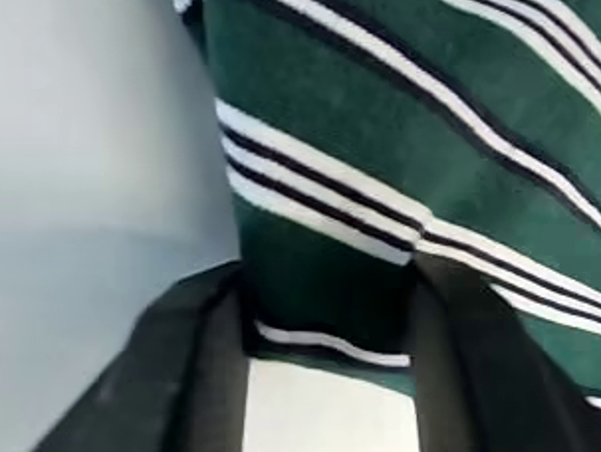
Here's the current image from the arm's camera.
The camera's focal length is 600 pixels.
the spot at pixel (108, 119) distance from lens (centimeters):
10
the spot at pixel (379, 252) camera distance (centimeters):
9
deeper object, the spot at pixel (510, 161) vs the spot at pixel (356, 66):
spot at pixel (510, 161)
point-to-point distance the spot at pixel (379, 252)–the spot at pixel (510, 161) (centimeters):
4
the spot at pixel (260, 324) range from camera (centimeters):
9
